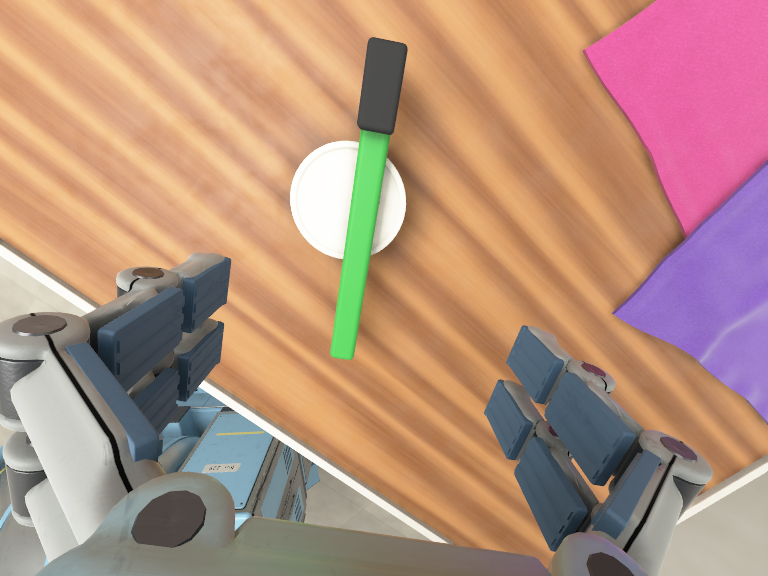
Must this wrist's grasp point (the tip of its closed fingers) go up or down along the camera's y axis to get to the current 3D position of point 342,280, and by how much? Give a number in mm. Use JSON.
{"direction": "up", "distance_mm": 30}

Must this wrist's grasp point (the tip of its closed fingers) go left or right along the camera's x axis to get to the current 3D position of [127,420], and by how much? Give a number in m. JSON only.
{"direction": "left", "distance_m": 0.035}

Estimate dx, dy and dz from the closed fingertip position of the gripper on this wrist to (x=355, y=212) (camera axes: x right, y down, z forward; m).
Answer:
(-0.019, -0.090, 0.158)

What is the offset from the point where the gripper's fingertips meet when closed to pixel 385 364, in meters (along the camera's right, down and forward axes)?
(0.008, 0.070, 0.270)

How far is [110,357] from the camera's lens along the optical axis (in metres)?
0.08

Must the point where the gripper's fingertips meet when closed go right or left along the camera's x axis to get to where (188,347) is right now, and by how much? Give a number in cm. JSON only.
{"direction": "left", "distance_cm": 6.2}

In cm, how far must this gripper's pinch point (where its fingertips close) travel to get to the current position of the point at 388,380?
29.2

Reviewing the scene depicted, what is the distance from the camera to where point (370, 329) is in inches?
15.80

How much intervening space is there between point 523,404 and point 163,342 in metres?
0.13

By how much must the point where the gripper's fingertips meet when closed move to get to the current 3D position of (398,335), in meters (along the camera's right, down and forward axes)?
(0.023, 0.033, 0.257)

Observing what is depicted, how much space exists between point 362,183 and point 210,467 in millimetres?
841

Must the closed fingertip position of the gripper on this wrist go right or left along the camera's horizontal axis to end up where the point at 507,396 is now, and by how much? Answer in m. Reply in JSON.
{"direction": "right", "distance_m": 0.058}

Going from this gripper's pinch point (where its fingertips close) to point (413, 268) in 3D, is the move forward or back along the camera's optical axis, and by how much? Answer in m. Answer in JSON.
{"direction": "forward", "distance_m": 0.229}

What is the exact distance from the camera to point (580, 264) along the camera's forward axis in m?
0.37

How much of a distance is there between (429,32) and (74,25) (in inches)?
12.36

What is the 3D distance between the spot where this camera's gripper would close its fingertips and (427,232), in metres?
0.24

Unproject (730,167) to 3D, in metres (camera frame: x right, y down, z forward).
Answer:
(0.336, -0.117, 0.333)

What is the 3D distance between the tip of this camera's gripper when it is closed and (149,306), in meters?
0.08

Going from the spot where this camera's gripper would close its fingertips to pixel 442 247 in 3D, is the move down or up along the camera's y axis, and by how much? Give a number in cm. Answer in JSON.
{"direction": "up", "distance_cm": 6.7}

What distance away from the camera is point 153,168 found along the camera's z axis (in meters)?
0.34
